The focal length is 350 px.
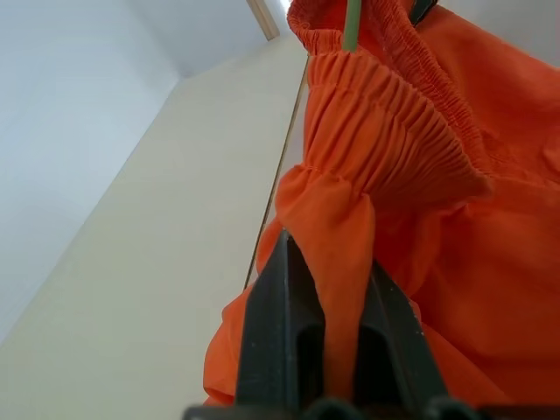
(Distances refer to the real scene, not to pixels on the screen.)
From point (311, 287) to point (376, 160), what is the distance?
28mm

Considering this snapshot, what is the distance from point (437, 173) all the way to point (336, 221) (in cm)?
3.0

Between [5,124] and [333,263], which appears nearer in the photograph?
[333,263]

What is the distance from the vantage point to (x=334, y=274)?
0.062 metres

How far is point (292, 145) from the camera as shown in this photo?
1.470 ft

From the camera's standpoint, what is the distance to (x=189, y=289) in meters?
0.377

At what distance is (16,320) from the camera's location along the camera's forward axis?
50.2 centimetres

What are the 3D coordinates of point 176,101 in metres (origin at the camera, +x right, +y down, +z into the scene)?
(-0.255, -0.274, 0.847)

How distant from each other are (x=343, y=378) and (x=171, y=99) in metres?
0.918

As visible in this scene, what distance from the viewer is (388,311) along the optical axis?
2.44 inches

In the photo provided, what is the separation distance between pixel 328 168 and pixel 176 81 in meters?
0.944

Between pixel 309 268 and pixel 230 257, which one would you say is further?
pixel 230 257

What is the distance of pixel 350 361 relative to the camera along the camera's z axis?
6.0 cm

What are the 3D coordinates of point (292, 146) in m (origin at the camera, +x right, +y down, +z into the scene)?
(0.016, -0.085, 0.447)

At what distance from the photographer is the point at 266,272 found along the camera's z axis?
0.216 ft

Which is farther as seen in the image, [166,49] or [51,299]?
[166,49]

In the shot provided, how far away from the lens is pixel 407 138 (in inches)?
2.79

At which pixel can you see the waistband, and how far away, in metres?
(385, 149), 0.069 metres
